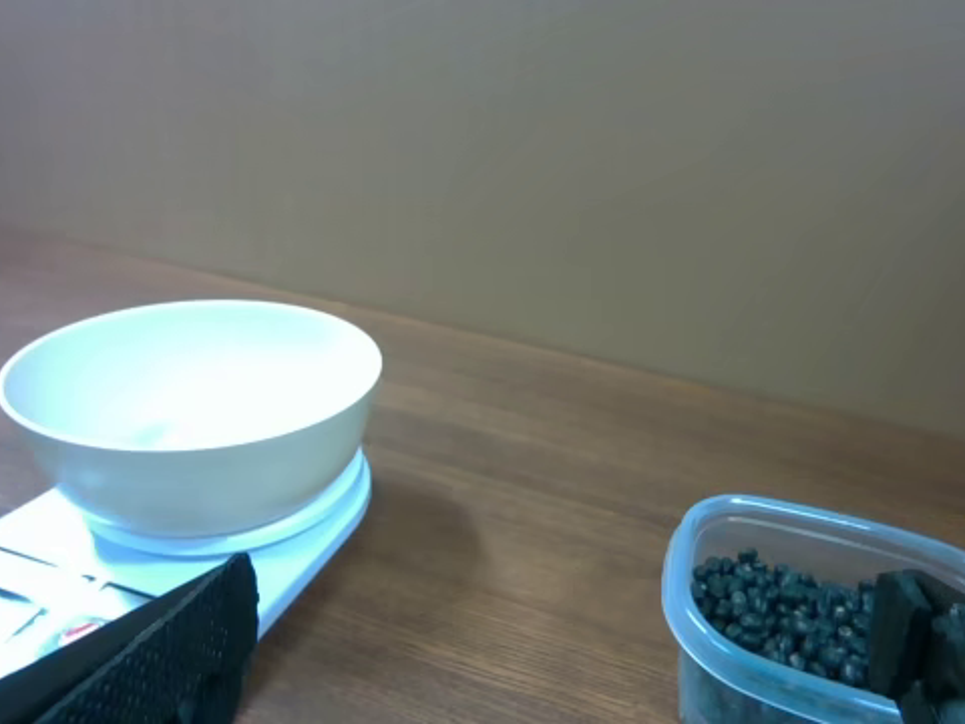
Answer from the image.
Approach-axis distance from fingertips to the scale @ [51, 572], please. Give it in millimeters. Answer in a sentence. Along the gripper's pointing direction, the scale @ [51, 572] lies ahead of the fingertips by 155 millimeters.
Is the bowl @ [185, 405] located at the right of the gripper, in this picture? No
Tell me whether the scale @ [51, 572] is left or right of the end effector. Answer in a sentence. To line up with the scale @ [51, 572], the gripper must shift left.
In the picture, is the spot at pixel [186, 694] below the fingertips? Yes.
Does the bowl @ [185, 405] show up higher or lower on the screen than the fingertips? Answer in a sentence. The bowl @ [185, 405] is higher in the photo.
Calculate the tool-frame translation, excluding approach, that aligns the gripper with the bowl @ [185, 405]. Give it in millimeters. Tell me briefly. Move 233 millimeters left and 113 millimeters down.
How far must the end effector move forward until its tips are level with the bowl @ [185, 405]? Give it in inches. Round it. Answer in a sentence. In the pointing direction, the distance still to close between the jaws and the bowl @ [185, 405] is 10 inches.
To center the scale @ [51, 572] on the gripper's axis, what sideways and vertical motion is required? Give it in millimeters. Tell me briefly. Go 240 millimeters left and 139 millimeters down.
